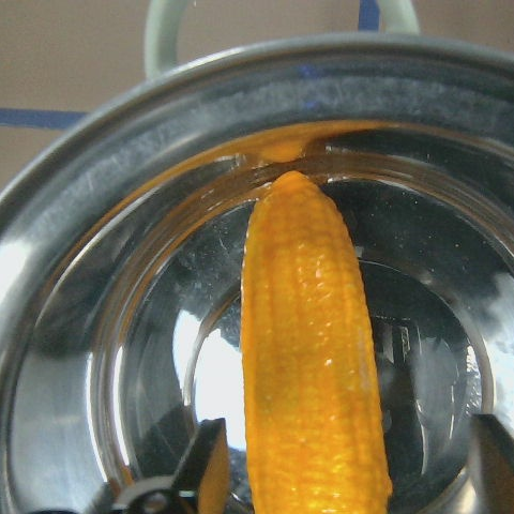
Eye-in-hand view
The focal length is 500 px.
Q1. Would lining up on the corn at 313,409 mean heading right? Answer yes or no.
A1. no

